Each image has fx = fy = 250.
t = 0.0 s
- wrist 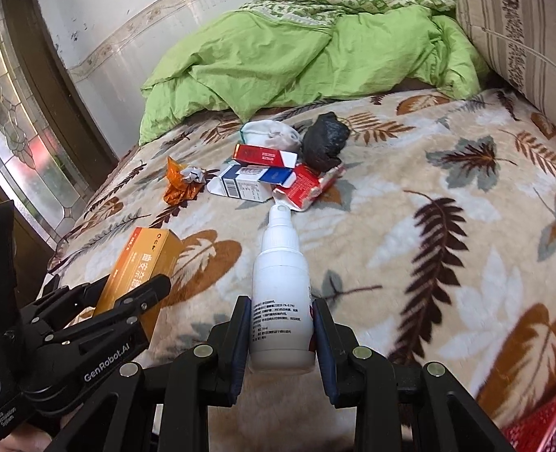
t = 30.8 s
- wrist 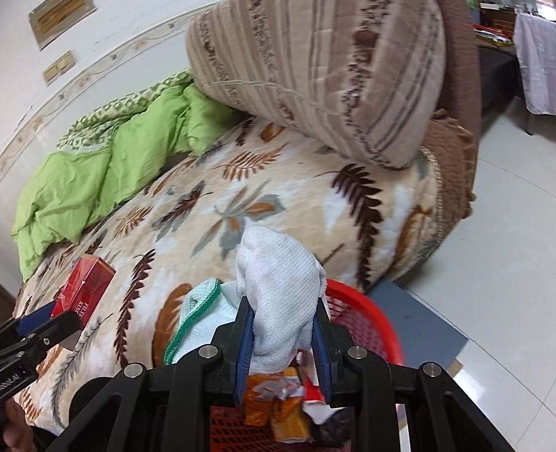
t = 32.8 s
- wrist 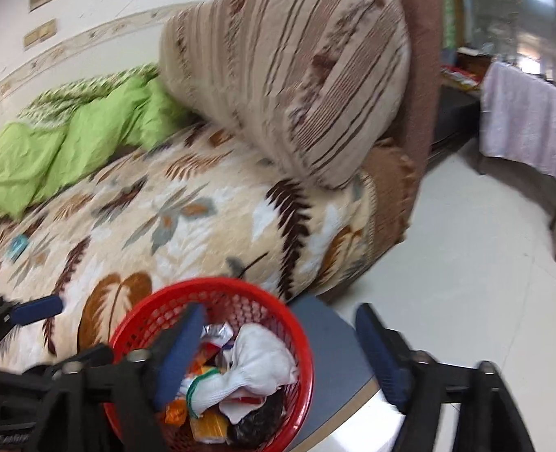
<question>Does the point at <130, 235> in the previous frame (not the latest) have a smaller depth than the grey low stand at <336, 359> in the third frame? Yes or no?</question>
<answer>no</answer>
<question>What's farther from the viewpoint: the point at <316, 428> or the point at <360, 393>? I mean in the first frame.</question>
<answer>point at <316, 428></answer>
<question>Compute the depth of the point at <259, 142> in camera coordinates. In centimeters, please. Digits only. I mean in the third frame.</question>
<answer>45.4</answer>
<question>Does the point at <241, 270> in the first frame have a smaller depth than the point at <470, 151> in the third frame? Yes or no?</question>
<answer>yes</answer>
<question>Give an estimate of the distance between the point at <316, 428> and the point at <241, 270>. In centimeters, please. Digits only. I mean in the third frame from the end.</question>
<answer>17.0</answer>
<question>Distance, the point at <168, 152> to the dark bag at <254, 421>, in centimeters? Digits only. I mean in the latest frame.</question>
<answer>63.9</answer>
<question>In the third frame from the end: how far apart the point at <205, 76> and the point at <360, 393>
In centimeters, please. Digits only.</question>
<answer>70.8</answer>
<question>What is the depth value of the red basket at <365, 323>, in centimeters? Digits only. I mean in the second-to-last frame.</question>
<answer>20.9</answer>
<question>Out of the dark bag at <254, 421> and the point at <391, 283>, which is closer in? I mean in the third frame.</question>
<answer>dark bag at <254, 421></answer>
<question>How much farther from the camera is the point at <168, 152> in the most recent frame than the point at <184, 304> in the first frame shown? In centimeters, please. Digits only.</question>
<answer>37.2</answer>
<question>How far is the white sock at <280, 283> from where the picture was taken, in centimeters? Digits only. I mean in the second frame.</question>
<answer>10.5</answer>
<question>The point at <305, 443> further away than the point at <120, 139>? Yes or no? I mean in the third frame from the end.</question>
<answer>no</answer>
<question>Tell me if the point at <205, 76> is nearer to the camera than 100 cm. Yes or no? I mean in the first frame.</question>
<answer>yes</answer>
